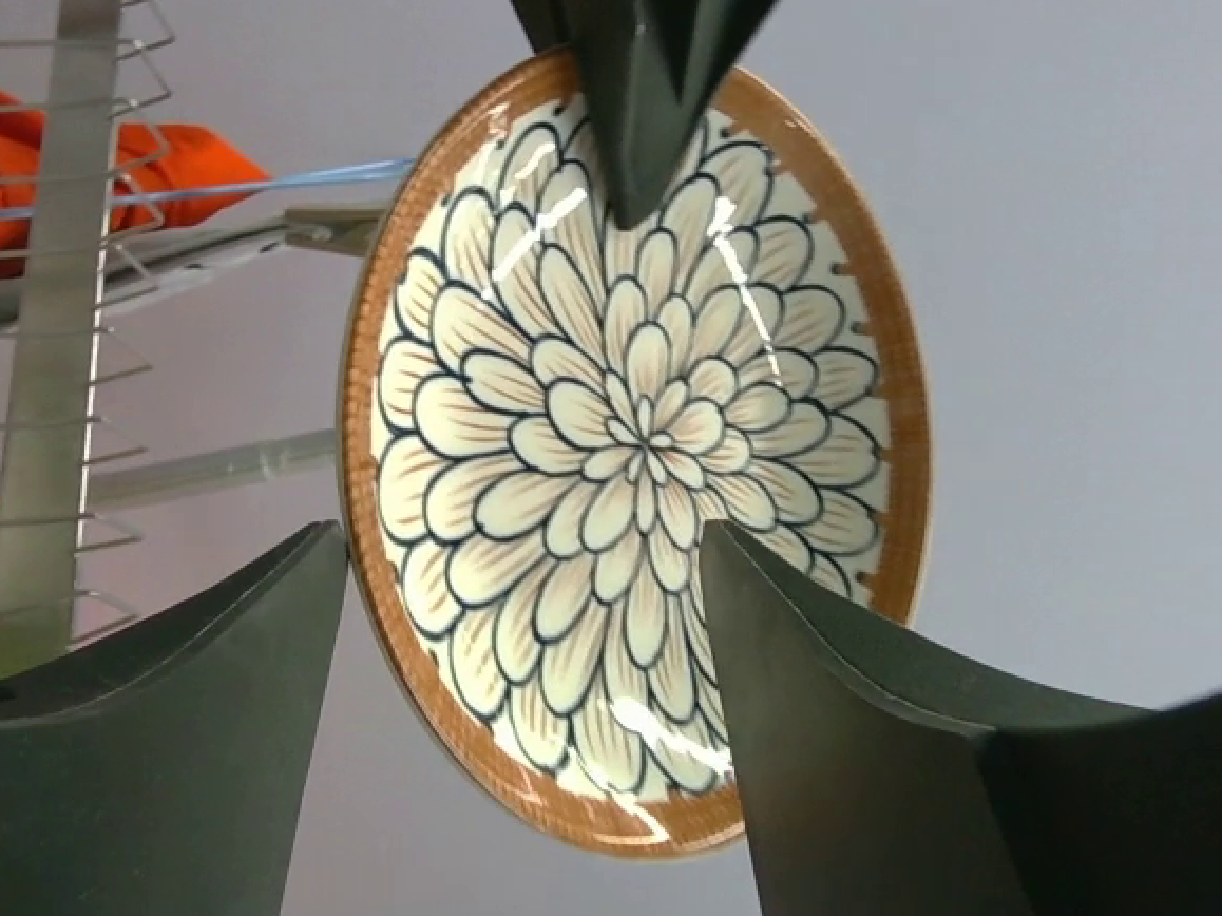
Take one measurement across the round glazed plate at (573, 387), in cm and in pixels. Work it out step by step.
True size: about 16.7 cm
Opposite edges: (592, 848), (660, 212)
Size in pixels = sqrt((660 - 592)^2 + (848 - 212)^2) = 640 px
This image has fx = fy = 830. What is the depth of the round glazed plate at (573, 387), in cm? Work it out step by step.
Distance = focal length * true size / size in pixels = 830 * 16.7 / 640 = 21.7 cm
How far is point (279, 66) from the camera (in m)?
0.661
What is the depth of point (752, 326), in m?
0.265
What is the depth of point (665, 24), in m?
0.185
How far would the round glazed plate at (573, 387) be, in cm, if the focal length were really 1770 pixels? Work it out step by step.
Distance = focal length * true size / size in pixels = 1770 * 16.7 / 640 = 46.2 cm
